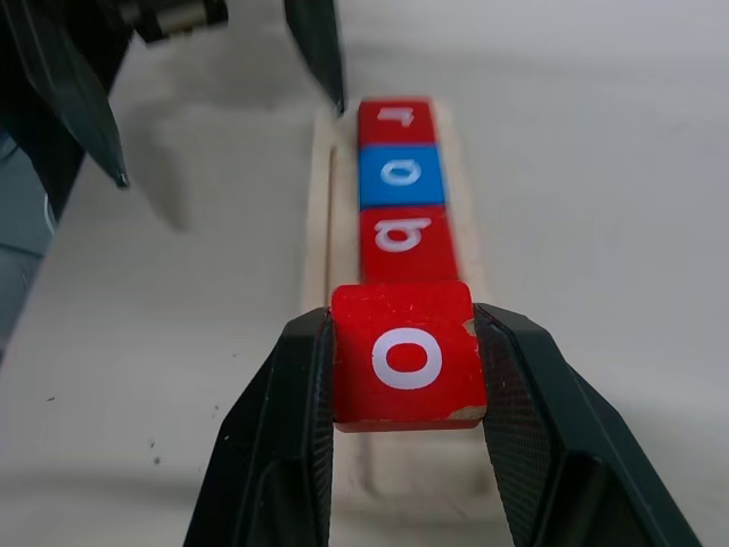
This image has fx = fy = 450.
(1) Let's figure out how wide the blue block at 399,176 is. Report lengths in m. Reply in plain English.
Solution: Maybe 0.031 m.
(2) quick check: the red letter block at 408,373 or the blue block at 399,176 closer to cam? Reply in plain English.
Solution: The red letter block is closest.
